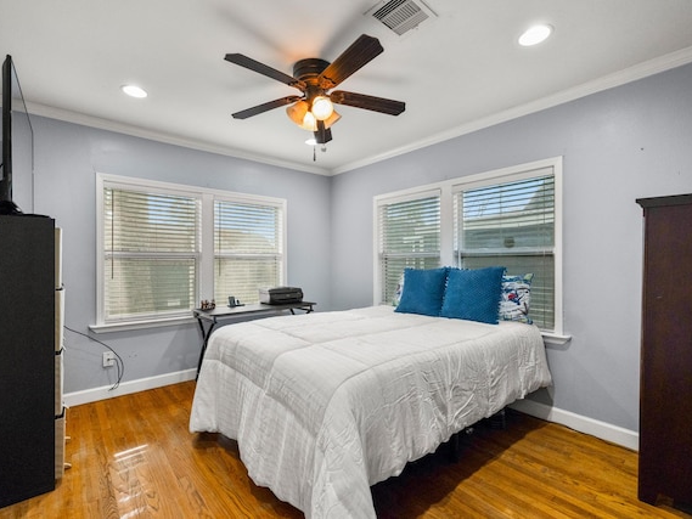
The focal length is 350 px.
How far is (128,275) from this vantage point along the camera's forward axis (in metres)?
3.23

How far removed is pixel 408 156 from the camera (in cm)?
387

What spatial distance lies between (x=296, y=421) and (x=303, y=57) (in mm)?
2030

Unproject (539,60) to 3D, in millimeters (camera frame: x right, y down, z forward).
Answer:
(1214, -1256, 2241)

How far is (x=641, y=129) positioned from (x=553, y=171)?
55 centimetres

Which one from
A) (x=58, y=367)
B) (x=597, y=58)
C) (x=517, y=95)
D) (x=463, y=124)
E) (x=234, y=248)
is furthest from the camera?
(x=234, y=248)

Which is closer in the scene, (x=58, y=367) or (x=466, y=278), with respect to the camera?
(x=58, y=367)

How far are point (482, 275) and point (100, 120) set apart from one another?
11.6 feet

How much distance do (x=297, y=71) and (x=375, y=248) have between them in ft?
7.88

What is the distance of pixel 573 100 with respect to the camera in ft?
8.68

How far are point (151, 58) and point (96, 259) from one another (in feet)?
6.06

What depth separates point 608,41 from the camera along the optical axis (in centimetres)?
207

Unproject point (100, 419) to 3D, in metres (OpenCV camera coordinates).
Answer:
(-1.91, 1.25, 2.64)

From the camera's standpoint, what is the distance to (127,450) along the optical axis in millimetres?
2215

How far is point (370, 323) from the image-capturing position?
262 cm

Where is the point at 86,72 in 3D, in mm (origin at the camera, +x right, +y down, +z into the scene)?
(-1742, -1258, 2275)

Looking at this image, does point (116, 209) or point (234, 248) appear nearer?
point (116, 209)

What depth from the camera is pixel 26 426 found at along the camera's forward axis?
1.55 metres

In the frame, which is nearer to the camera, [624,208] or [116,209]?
[624,208]

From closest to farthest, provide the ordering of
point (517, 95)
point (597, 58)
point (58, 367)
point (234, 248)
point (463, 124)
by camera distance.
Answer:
point (58, 367)
point (597, 58)
point (517, 95)
point (463, 124)
point (234, 248)

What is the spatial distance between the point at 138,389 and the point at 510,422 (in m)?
3.27

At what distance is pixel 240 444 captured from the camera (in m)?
1.92

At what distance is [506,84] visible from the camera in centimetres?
255
